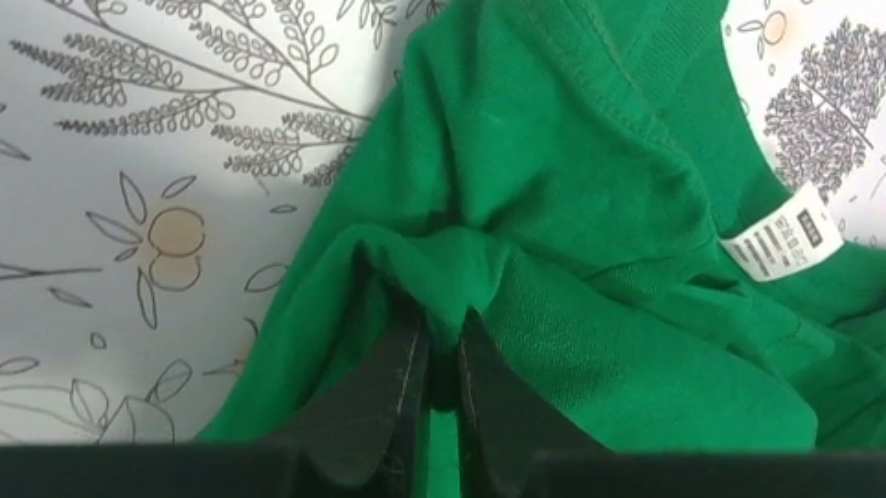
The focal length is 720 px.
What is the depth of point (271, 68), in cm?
13.5
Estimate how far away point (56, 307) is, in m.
0.133
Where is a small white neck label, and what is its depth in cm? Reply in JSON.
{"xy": [793, 239], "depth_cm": 21.2}
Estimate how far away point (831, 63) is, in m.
0.214
